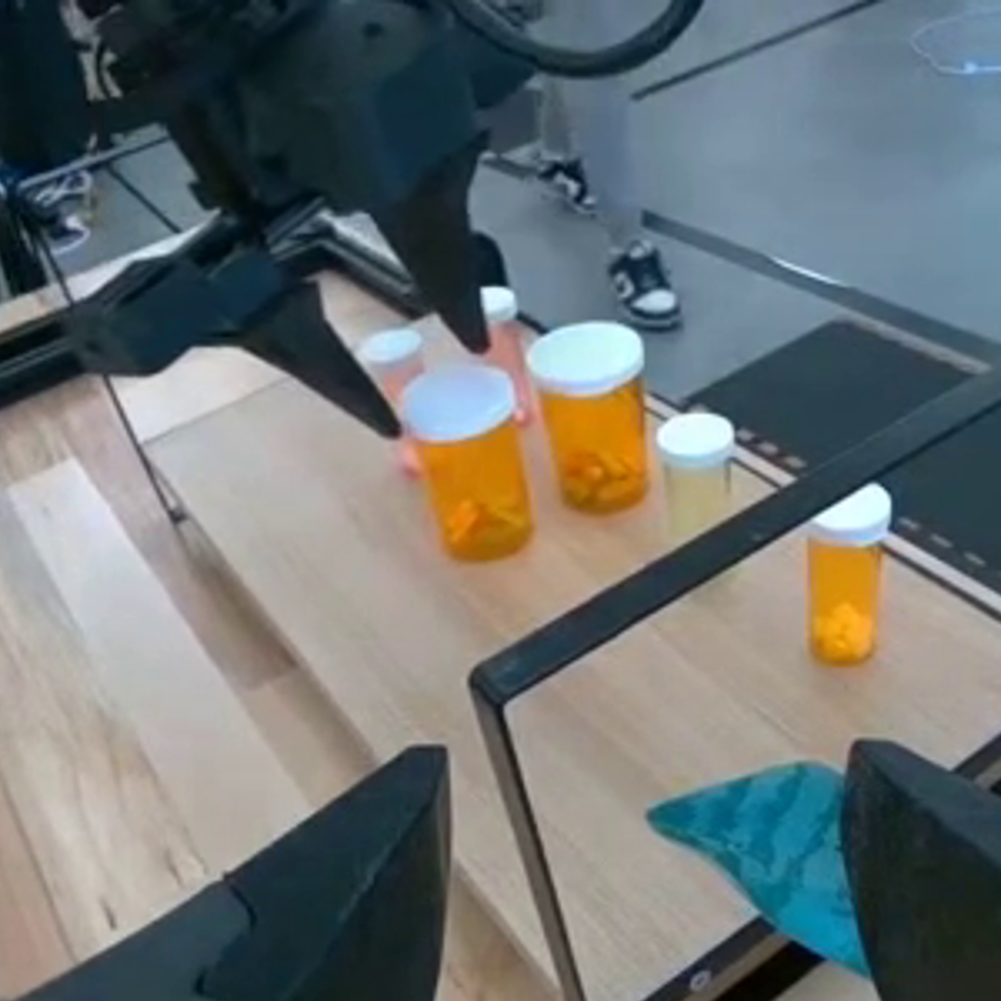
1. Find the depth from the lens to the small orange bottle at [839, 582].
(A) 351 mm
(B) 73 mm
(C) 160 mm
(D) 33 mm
A
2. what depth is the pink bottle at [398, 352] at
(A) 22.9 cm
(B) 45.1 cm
B
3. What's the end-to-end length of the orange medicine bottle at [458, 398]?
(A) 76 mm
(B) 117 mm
A
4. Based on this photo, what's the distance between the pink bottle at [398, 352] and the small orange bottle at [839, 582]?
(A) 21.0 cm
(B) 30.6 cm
A
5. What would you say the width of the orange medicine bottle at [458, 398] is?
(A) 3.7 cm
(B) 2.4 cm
A
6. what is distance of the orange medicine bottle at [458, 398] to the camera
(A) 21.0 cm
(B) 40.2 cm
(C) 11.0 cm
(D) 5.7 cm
B
